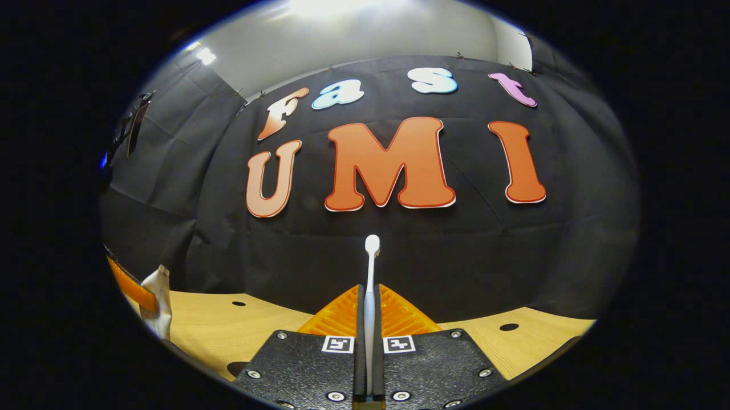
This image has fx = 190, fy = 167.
Which is at less depth: the spot at 359,295 or the spot at 462,125? The spot at 359,295
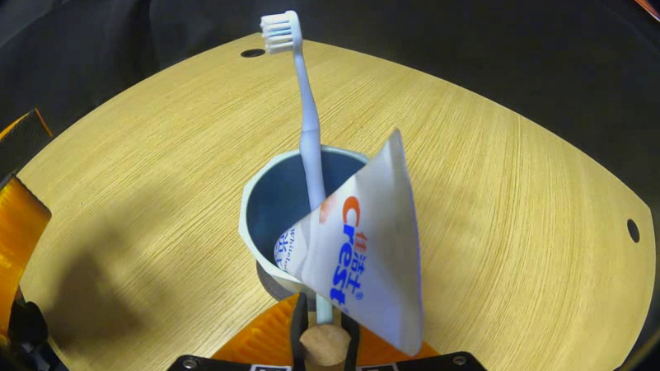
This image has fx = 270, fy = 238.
Which is at less depth: the spot at 482,292 or the spot at 479,22? The spot at 482,292
